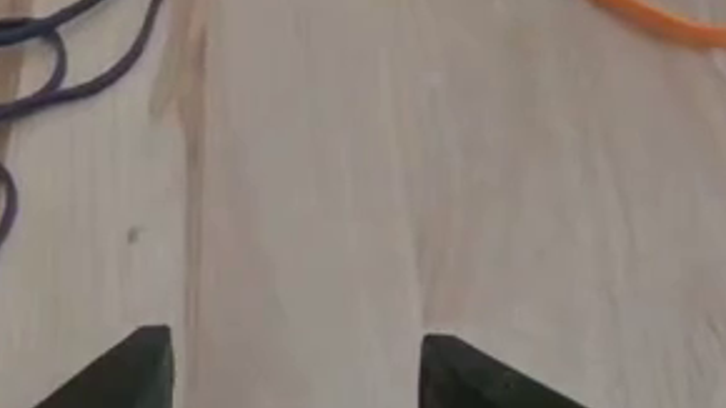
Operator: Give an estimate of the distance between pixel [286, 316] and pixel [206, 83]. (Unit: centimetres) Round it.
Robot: Around 6 centimetres.
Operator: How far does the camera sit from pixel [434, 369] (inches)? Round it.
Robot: The camera is 4 inches from pixel [434, 369].
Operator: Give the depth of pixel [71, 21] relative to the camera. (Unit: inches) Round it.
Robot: I'd estimate 8 inches.
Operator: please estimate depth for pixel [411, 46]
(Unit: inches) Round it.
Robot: Approximately 8 inches.
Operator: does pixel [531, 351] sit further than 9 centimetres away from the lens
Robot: yes
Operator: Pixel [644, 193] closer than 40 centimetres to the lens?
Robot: yes
